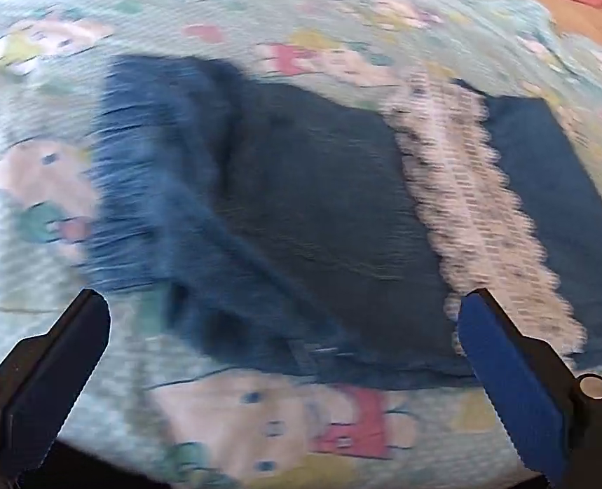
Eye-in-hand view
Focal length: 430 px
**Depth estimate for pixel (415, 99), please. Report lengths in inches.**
10.5 inches

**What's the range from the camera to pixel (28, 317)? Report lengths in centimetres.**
16.3 centimetres

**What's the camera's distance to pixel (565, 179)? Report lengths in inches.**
11.5 inches

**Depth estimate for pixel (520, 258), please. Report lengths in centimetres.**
22.5 centimetres

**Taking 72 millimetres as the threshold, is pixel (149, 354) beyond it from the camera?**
yes

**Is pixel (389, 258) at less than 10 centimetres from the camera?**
no

